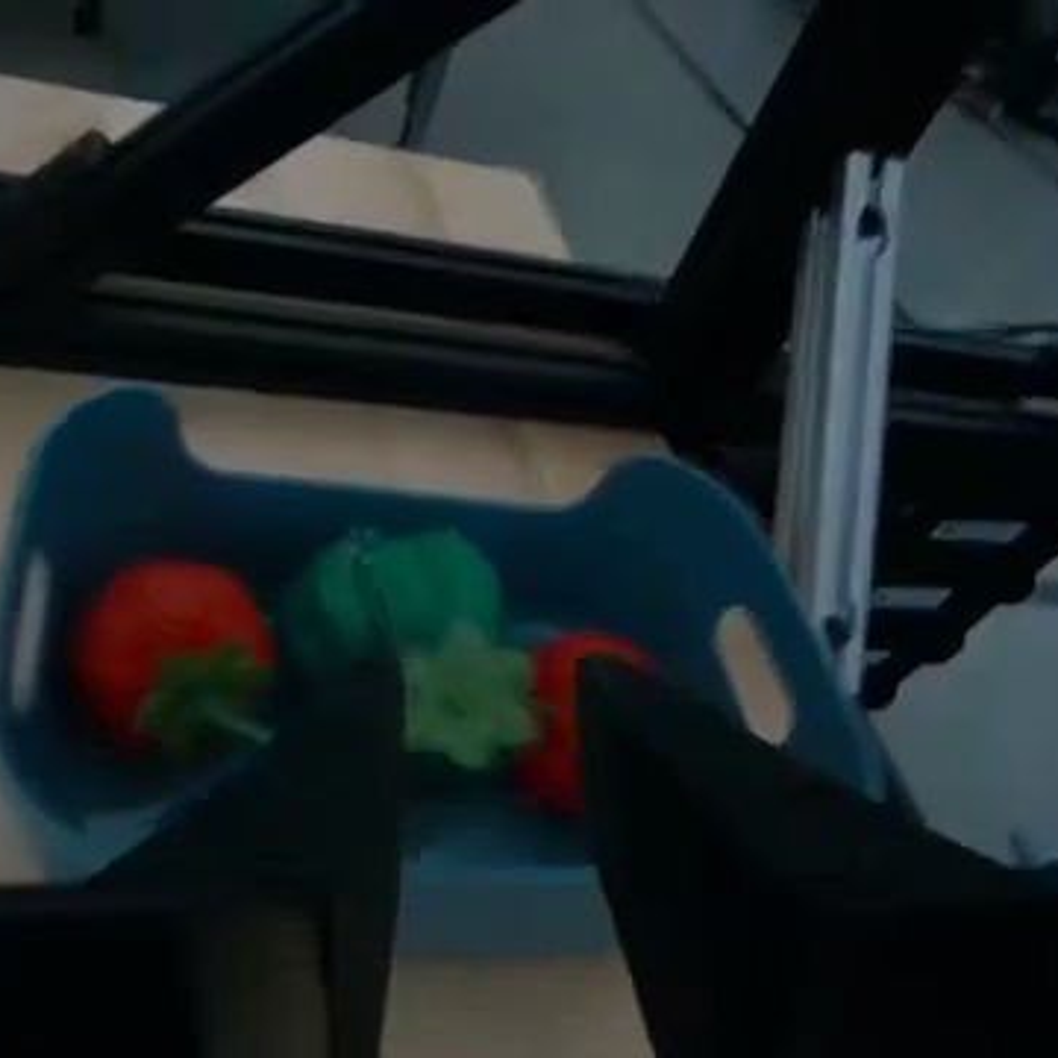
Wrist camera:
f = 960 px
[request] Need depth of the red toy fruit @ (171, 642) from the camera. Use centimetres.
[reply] Roughly 19.4 centimetres
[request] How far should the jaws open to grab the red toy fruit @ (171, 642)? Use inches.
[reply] Roughly 1.6 inches
